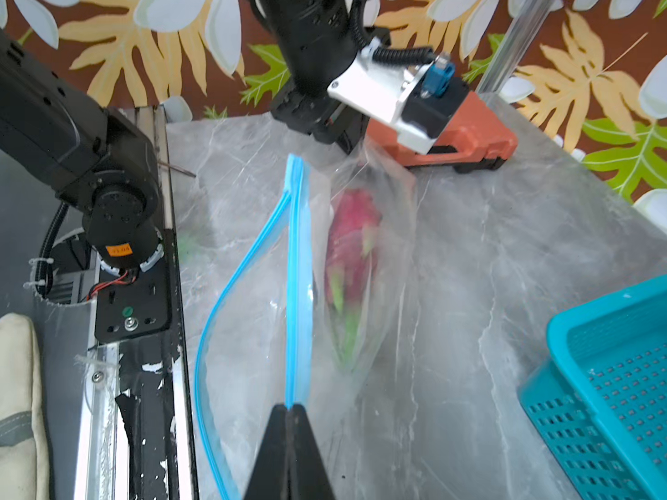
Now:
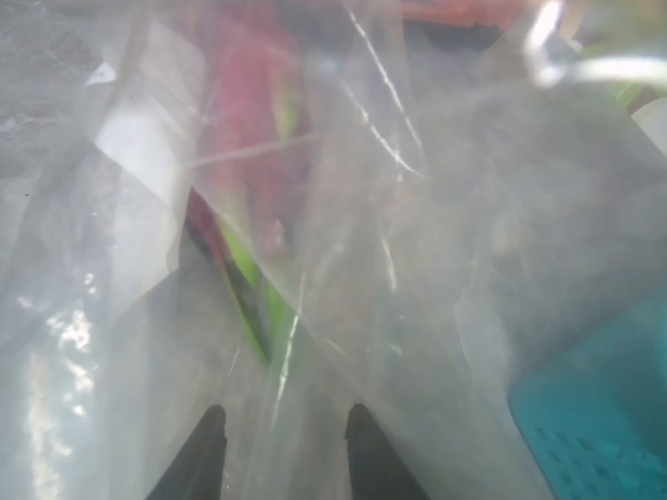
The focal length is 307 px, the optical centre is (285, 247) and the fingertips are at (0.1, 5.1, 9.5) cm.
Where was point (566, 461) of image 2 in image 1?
[546, 421]
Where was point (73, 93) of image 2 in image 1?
[255, 226]
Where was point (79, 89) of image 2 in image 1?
[258, 224]
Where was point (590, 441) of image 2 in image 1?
[549, 401]
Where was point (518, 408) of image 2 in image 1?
[522, 398]
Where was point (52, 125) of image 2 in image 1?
[249, 242]
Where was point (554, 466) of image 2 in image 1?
[544, 428]
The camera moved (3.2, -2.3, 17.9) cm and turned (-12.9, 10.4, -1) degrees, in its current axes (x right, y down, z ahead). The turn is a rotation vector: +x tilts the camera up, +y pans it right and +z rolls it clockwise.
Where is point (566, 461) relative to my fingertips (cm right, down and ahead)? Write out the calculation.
Same point in image 1: (546, 421)
Lens distortion: small
With the camera's turn undone = (546, 421) rotated by (12.9, -10.4, 1) degrees = (443, 328)
Parallax in y = 328 - 461 = -133 px
Pixels from centre = 328 - 247 = 81 px
Depth = (focal length × move down - pixels from centre × move ahead) / parallax = (307 × (-2.3) - 81 × 17.9) / (-133) = (-706.1 - 1449.9) / (-133) = -2156 / (-133) = 16.2 cm
Right of the camera ≈ 14.9 cm
Down from the camera ≈ 10.6 cm
Offset = (right, down, depth) - fingertips = (14.9, 10.6, 16.2) - (0.1, 5.1, 9.5) = (14.8, 5.5, 6.7) cm
Between the fingers? no
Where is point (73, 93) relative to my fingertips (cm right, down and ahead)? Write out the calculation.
Same point in image 1: (255, 226)
Lens distortion: small
With the camera's turn undone = (255, 226) rotated by (12.9, -10.4, 1) degrees = (195, 151)
Parallax in x = 195 - 73 = 122 px
Pixels from centre = 195 - 285 = -90 px
Depth = (focal length × move right - pixels from centre × move ahead) / parallax = (307 × 3.2 - (-90) × 17.9) / 122 = (982.4 - (-1611)) / 122 = 2593.4 / 122 = 21.3 cm
Right of the camera ≈ -14.8 cm
Down from the camera ≈ -10.0 cm
Offset = (right, down, depth) - fingertips = (-14.8, -10.0, 21.3) - (0.1, 5.1, 9.5) = (-14.9, -15.1, 11.8) cm
Between the fingers? no
